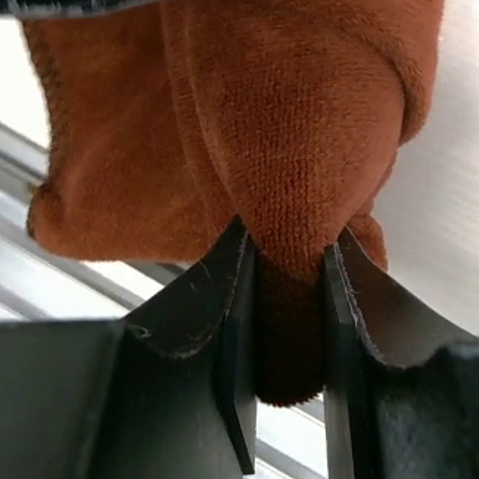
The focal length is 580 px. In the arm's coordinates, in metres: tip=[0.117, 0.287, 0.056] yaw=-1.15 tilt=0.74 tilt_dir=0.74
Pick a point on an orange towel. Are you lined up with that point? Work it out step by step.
Orange towel: at (260, 99)
Going straight down, the gripper lands at: (331, 185)
Offset right in the image ≈ 0.000 m
Offset up in the image ≈ 0.035 m
Image right, in the arm's axes = (cos(yaw), sin(yaw)) = (cos(-1.15), sin(-1.15)) = (0.408, -0.913)
Image up, in the arm's axes = (-sin(yaw), cos(yaw)) = (0.913, 0.408)
Move = offset right · image right + offset up · image up = 0.000 · (0.408, -0.913) + 0.035 · (0.913, 0.408) = (0.032, 0.014) m
New position = tip + move = (0.117, 0.287) + (0.032, 0.014) = (0.149, 0.301) m
Distance to move = √(0.032² + 0.014²) = 0.035 m
Lined up (within 0.02 m)? 0.035 ≥ 0.02, so no
